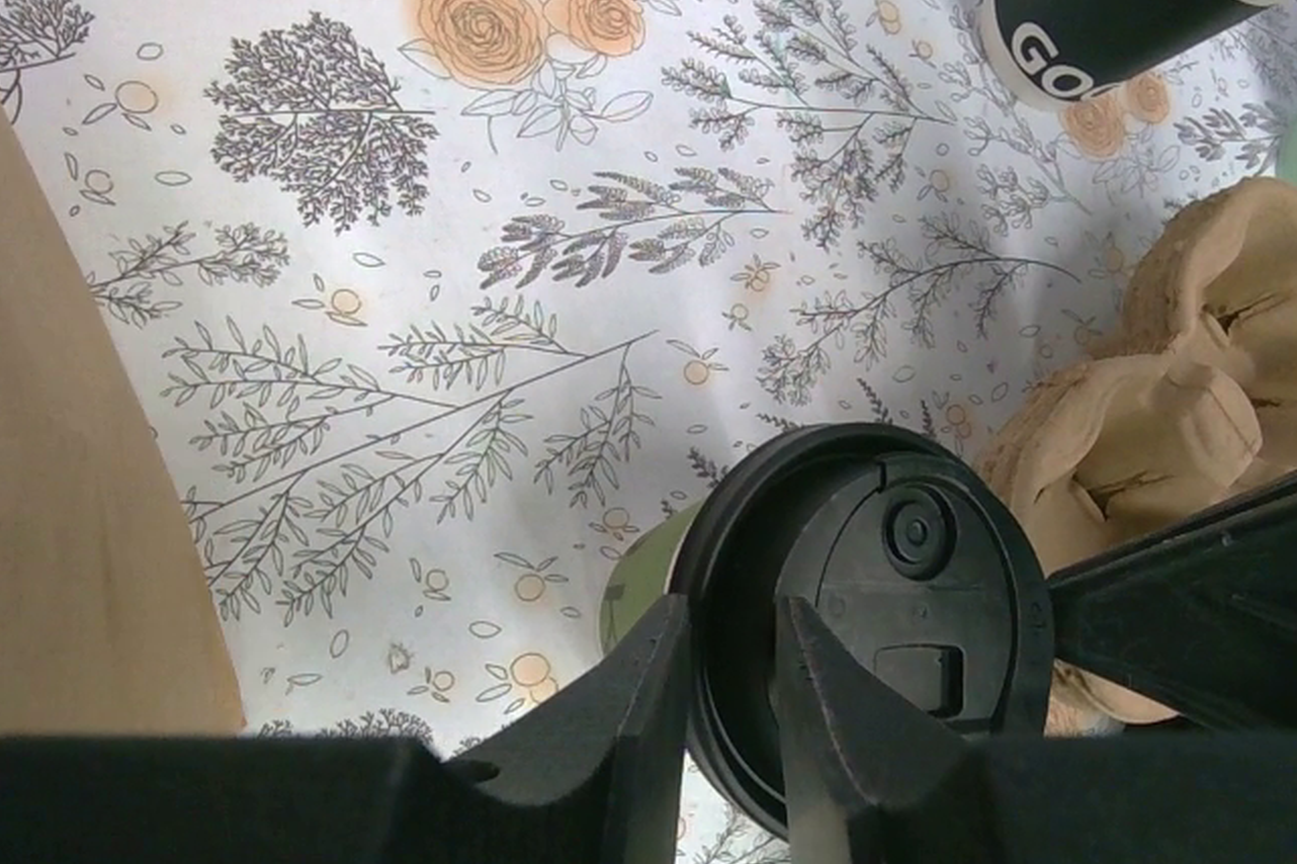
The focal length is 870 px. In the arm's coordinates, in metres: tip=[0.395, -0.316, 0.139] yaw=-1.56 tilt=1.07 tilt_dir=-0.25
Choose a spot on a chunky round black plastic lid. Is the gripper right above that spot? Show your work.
Chunky round black plastic lid: pixel (852, 523)
Where the gripper would land: (703, 601)
Error right in the picture ≈ 0.025 m
Error up in the picture ≈ 0.015 m
Picture right, in the arm's axes = (cos(yaw), sin(yaw)) = (cos(-1.56), sin(-1.56)) = (0.011, -1.000)
Picture up, in the arm's axes = (-sin(yaw), cos(yaw)) = (1.000, 0.011)
Move = error right * picture right + error up * picture up = 0.025 * (0.011, -1.000) + 0.015 * (1.000, 0.011) = (0.015, -0.025) m
Goal = tip + move = (0.395, -0.316) + (0.015, -0.025) = (0.410, -0.341) m
Length of the move = sqrt(0.015^2 + (-0.025)^2) = 0.029 m
Lined up (within 0.02 m)? 0.029 >= 0.02, so no
